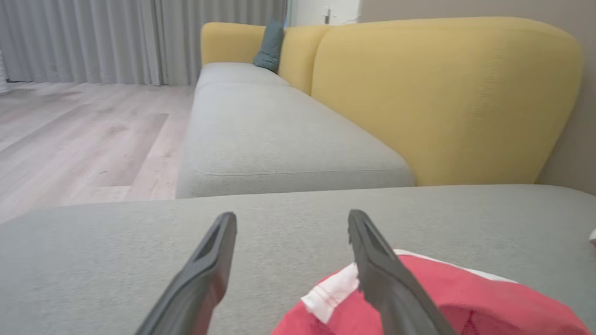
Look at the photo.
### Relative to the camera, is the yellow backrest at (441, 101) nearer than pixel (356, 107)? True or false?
true

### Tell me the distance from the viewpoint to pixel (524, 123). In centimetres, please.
64.4

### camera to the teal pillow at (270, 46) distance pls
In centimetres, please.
234.9

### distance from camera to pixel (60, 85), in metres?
2.988

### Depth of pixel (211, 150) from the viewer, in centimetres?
64.3

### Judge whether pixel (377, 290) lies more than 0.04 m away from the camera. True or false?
true

